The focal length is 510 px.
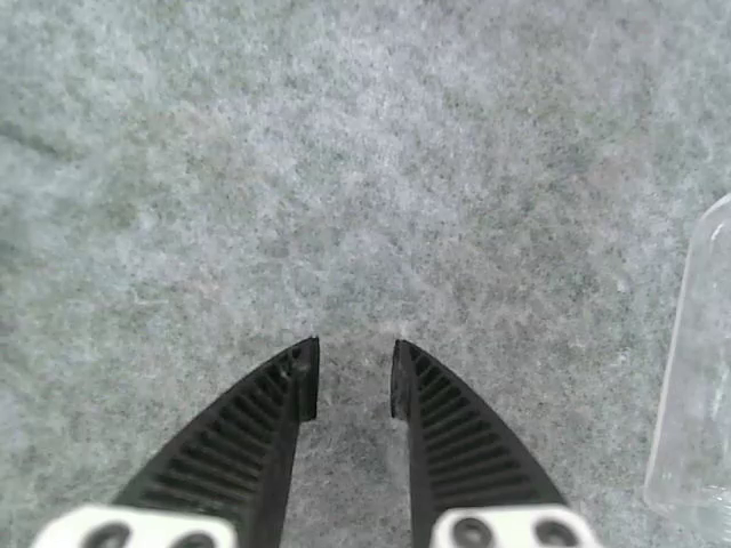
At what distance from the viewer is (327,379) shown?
15.1 centimetres

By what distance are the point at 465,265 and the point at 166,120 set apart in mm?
97

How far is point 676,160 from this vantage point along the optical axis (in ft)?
0.594

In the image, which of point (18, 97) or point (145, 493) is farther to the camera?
point (18, 97)

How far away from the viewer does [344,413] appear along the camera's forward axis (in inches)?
5.96

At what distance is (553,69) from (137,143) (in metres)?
0.132

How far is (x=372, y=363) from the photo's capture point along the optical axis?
15.4 cm

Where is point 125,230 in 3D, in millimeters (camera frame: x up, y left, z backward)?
(12, 68, -140)

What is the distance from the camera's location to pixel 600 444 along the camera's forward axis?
0.168 meters

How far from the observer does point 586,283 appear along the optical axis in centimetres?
17.1

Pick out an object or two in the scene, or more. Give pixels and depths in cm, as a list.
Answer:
- bottle (698,377): 17.7 cm

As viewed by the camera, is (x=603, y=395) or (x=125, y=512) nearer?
(x=125, y=512)

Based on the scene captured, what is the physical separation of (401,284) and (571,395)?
0.067 meters

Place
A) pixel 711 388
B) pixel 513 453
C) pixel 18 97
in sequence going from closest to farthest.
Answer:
pixel 513 453 < pixel 18 97 < pixel 711 388

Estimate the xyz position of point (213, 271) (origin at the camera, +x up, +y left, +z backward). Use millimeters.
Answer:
(1, 46, -145)

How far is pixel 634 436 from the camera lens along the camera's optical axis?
0.171 m

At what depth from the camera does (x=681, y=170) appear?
0.181m

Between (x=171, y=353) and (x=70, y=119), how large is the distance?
6.9 centimetres
